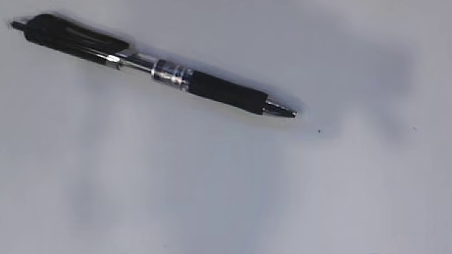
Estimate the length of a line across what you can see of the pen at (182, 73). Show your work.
Real size ≈ 14.6 cm
Endpoints: (17, 20), (291, 109)
Size in the image = sqrt((291 - 17)^2 + (109 - 20)^2) = 288 px
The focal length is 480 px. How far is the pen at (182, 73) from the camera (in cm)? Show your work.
Depth = focal length * real size / size in the image = 480 * 14.6 / 288 = 24.3 cm
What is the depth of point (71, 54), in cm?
24.1
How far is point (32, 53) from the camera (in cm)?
24.9
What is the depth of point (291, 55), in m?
0.240
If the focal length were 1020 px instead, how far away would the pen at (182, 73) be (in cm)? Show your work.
Depth = focal length * real size / size in the image = 1020 * 14.6 / 288 = 51.7 cm
